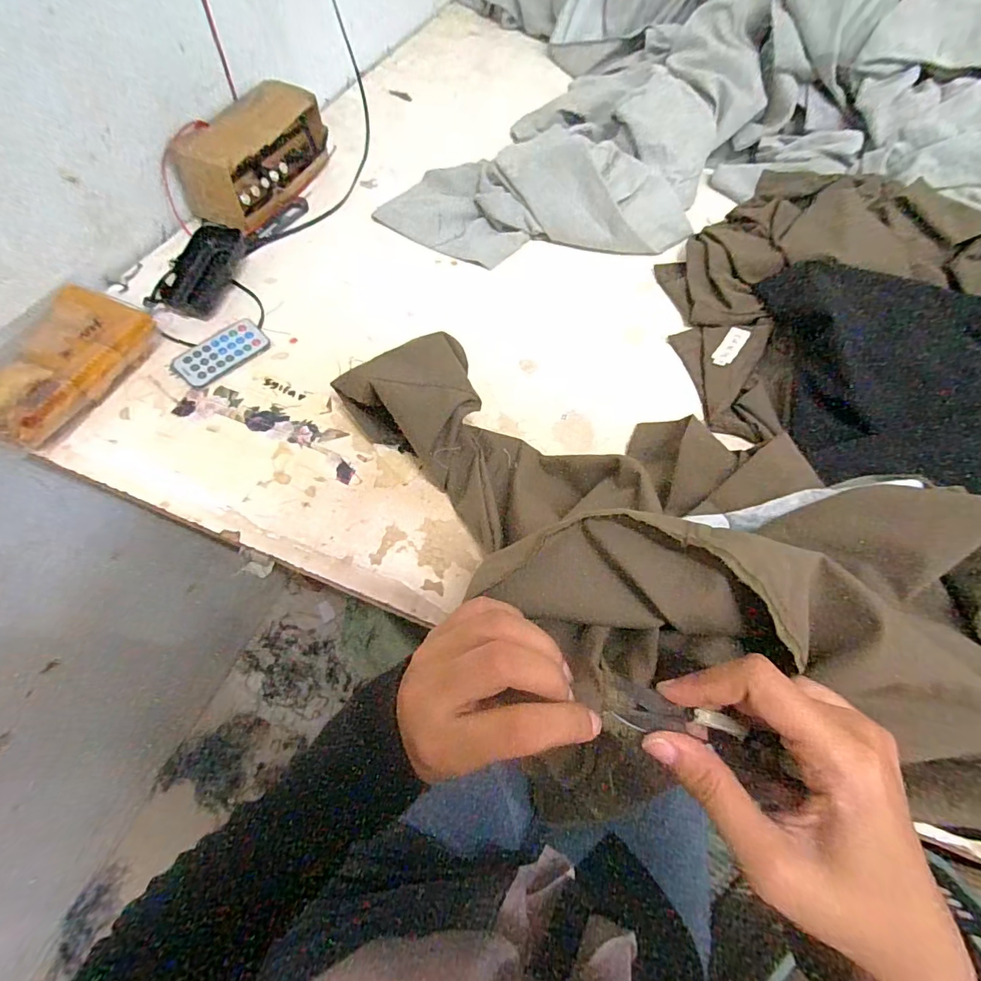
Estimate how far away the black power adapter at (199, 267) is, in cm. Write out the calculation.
Opposite edges: (230, 228), (178, 314)
Actual size across the line of sight ≈ 10.4 cm
Apparent size = √((230 − 178)² + (314 − 228)²) = 100 px
Focal length ≈ 480 px
Distance from the camera = focal length × actual size / apparent size = 480 × 10.4 / 100 = 49.9 cm
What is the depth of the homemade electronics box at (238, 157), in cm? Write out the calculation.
Opposite edges: (186, 204), (321, 116)
Actual size across the line of sight ≈ 18.7 cm
Apparent size = √((321 − 186)² + (204 − 116)²) = 161 px
Distance from the camera = focal length × actual size / apparent size = 480 × 18.7 / 161 = 55.8 cm
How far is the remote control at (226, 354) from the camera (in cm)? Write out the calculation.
Opposite edges: (179, 377), (261, 329)
Actual size across the line of sight ≈ 9.2 cm
Apparent size = √((261 − 179)² + (377 − 329)²) = 95 px
Distance from the camera = focal length × actual size / apparent size = 480 × 9.2 / 95 = 46.5 cm
